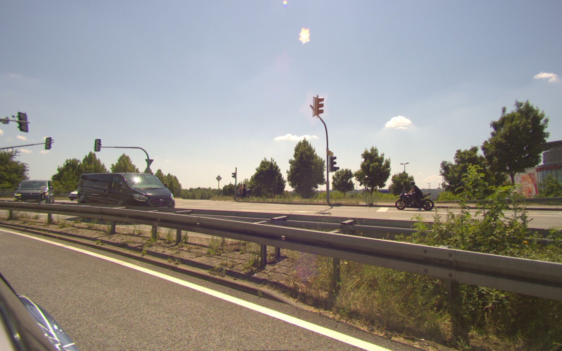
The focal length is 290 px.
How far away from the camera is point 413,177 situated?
149 feet

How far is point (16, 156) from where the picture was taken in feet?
139

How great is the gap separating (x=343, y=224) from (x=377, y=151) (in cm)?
3213

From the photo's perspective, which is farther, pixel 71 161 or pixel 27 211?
pixel 71 161

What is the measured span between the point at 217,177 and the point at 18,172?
28657 millimetres

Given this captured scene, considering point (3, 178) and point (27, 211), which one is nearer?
point (27, 211)

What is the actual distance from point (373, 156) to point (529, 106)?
18.4m

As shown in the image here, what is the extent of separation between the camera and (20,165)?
4221 centimetres

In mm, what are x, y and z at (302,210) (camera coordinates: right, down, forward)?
(1480, 2018, 16942)

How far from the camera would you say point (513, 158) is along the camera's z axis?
22254 mm

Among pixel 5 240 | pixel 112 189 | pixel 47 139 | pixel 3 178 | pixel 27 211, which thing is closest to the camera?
pixel 5 240

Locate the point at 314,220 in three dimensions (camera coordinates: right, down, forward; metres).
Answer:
(1.52, 1.76, 11.62)

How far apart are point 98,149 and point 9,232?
88.6 ft

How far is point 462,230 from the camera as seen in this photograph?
8607 millimetres

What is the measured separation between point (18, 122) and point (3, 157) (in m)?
28.5

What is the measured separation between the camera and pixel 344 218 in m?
12.3

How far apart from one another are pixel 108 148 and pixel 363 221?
3034cm

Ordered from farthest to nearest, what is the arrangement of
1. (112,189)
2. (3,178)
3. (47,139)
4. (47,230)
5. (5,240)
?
(3,178) → (47,139) → (112,189) → (47,230) → (5,240)

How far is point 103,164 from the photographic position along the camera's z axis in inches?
2179

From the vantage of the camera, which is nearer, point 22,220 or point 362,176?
point 22,220

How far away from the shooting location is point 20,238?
26.2 ft

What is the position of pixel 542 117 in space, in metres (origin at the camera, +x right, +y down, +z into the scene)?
(19.84, -4.16, 21.80)

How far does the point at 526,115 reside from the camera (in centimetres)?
2253
